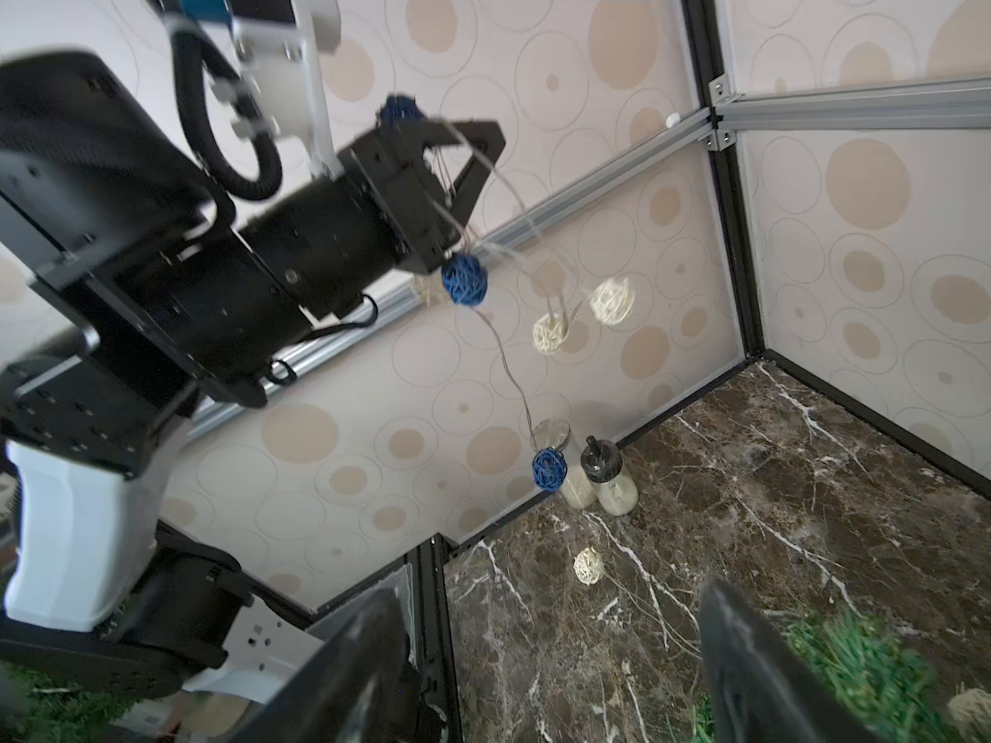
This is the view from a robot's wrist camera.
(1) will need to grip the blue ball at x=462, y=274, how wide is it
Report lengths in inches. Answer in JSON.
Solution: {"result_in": 0.9}
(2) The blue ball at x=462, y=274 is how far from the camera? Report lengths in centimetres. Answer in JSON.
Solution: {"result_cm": 22.2}
